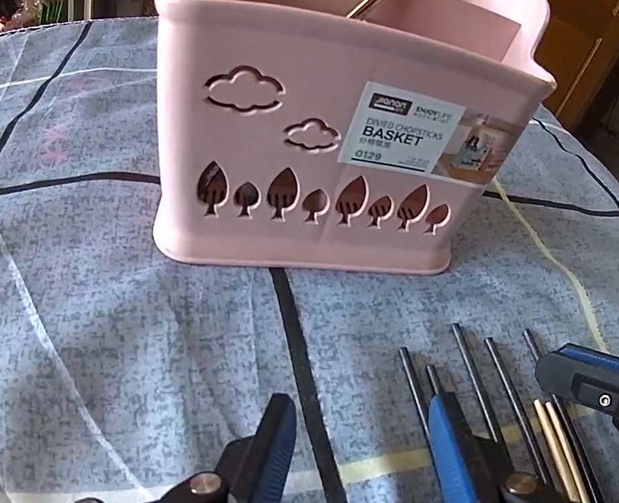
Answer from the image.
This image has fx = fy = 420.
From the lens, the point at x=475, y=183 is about 6.5 inches away.
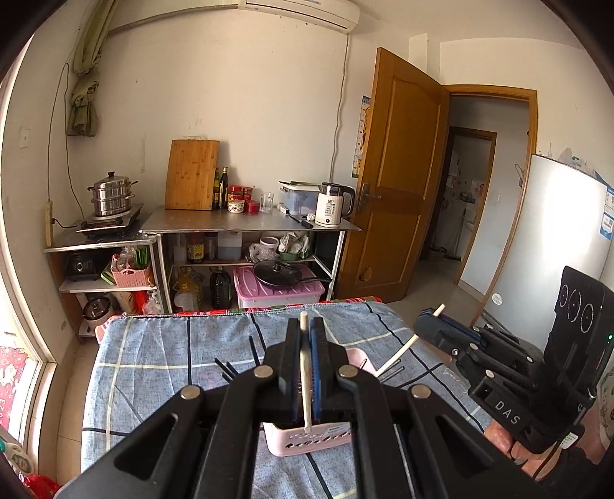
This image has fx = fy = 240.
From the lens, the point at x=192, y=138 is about 47.3 inches away.
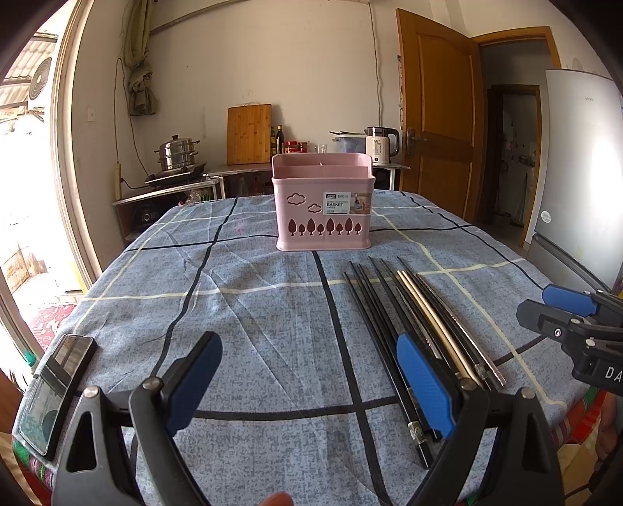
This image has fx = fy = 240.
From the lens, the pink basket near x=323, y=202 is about 13.0 inches away.
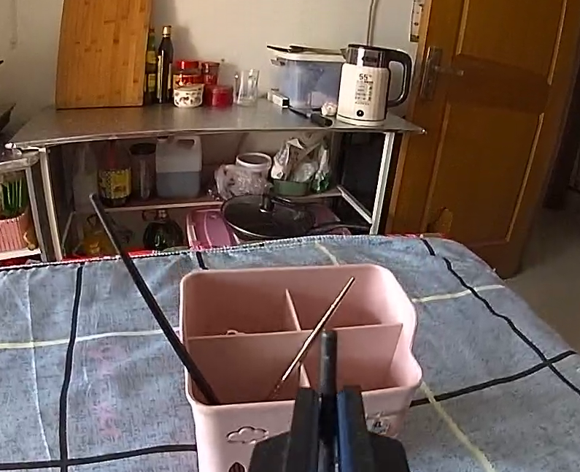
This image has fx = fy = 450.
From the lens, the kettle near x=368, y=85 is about 48.9 inches away.
